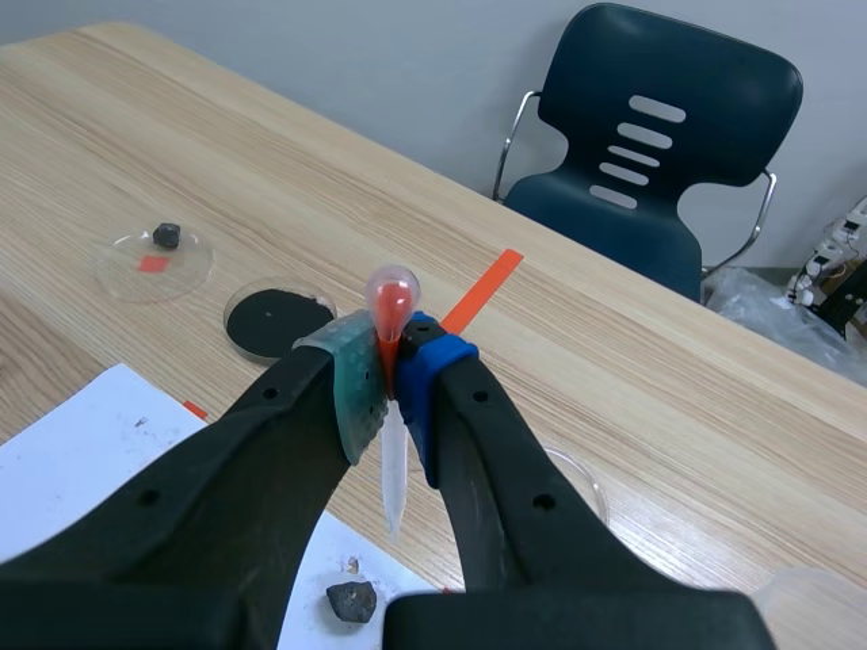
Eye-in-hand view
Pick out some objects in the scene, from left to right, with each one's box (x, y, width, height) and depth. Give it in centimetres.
1. white paper sheet: [0, 366, 432, 284]; 33.1 cm
2. clear petri dish: [95, 223, 118, 80]; 44.6 cm
3. red tape strip: [138, 255, 33, 19]; 45.3 cm
4. black rock: [152, 223, 28, 26]; 45.7 cm
5. clear petri dish: [224, 276, 113, 90]; 43.3 cm
6. black rock: [326, 581, 51, 42]; 29.6 cm
7. red tape strip: [440, 249, 83, 85]; 47.8 cm
8. dark green plastic chair: [493, 4, 309, 297]; 101.0 cm
9. clear petri dish: [545, 447, 65, 78]; 39.4 cm
10. clear plastic bag: [706, 268, 161, 118]; 156.2 cm
11. clear petri dish: [752, 567, 115, 83]; 35.8 cm

